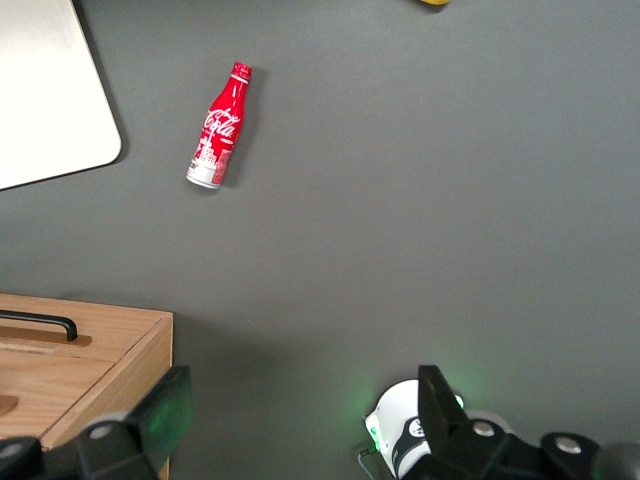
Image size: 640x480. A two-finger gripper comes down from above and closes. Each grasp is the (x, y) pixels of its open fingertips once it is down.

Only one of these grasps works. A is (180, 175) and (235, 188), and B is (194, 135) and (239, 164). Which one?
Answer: B

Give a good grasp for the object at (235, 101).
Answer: [[202, 117], [247, 135]]

